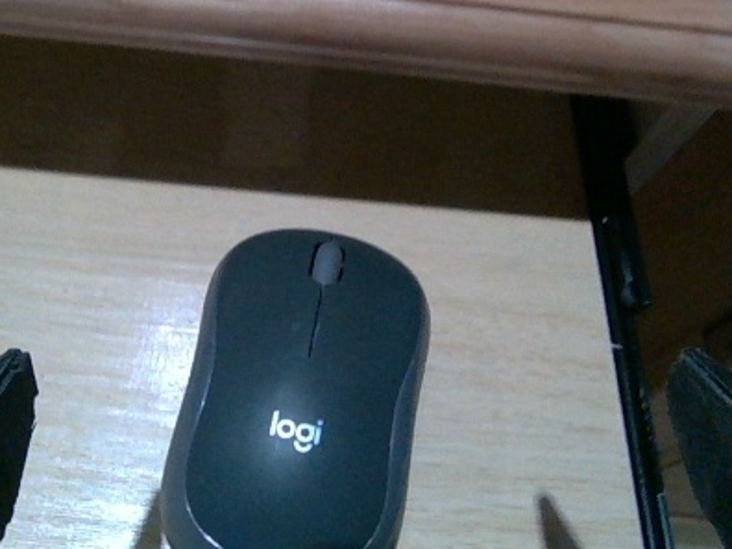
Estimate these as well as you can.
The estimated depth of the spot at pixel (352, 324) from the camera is 18 cm.
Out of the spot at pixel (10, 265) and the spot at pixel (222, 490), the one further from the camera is the spot at pixel (10, 265).
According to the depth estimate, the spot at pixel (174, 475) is 17 cm from the camera.
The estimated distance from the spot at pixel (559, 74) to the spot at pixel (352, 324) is 8 cm.
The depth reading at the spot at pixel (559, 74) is 18 cm.
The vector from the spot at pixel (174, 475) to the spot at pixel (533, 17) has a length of 14 cm.
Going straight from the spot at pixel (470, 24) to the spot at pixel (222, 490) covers 12 cm.
